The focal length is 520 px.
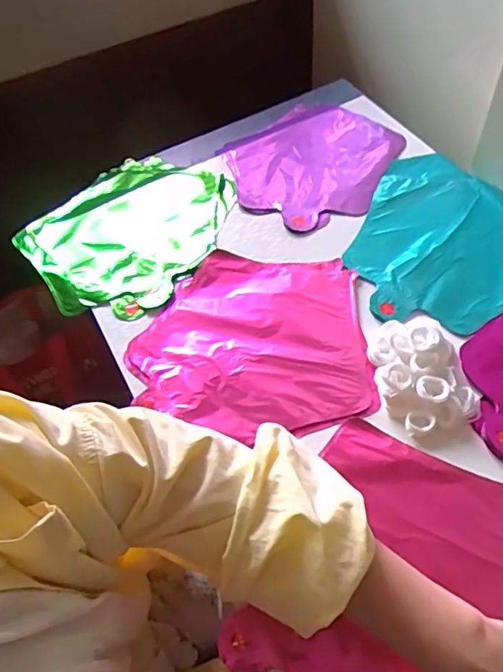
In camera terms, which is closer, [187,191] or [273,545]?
[273,545]

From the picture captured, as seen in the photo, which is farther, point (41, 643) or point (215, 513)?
point (215, 513)

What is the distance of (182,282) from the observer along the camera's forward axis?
600 mm

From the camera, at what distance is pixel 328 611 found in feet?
0.96

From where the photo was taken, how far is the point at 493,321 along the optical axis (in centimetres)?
53.5

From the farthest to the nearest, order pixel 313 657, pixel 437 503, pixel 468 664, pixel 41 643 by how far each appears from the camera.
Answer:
pixel 437 503 > pixel 313 657 > pixel 468 664 > pixel 41 643

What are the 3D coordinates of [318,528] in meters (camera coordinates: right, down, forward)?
(0.039, 0.112, 0.302)

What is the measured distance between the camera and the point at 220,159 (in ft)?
2.43

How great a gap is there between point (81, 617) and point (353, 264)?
442 mm

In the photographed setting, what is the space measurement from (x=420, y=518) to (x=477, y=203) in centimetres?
40.2

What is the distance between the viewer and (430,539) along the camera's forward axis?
42.1cm

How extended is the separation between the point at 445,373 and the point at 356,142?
385 mm

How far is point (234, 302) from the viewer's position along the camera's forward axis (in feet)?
1.89

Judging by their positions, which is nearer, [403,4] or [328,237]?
[328,237]

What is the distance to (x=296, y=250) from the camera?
61.8cm

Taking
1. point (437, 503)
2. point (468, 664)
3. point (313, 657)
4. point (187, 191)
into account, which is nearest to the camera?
point (468, 664)

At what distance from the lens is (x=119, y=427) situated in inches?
12.55

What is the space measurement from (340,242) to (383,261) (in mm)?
56

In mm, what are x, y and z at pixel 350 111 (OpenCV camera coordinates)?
(146, -329, 769)

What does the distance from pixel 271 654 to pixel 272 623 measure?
21 mm

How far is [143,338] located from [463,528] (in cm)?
35.2

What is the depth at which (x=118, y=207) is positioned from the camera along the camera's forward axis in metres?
0.69

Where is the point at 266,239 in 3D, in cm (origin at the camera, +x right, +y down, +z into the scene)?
(1.8, -11.7, 63.0)
